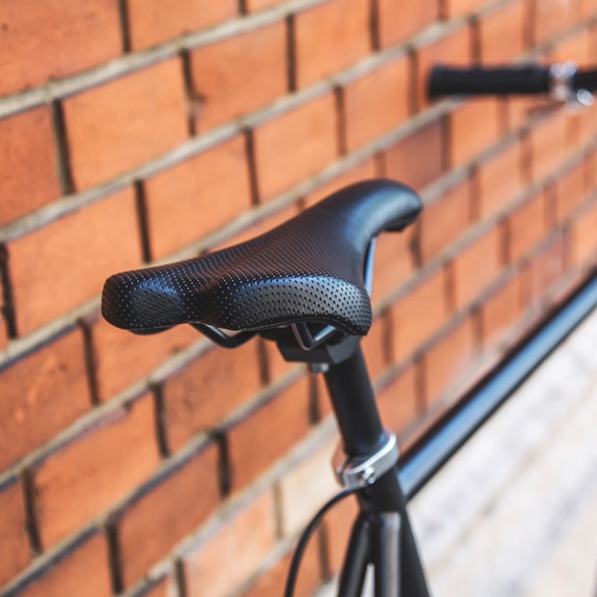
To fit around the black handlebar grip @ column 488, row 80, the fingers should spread 0.03 metres.
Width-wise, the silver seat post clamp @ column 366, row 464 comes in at 0.04 metres.
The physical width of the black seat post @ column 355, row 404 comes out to 0.03 metres.
